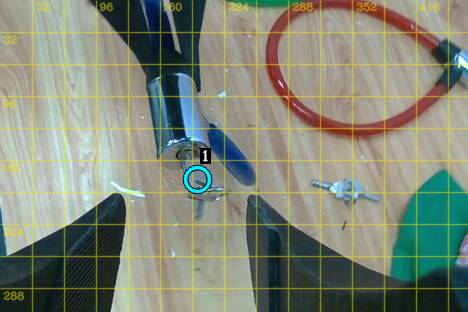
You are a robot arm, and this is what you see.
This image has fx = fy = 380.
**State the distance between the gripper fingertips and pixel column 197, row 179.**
0.7 inches, roughly.

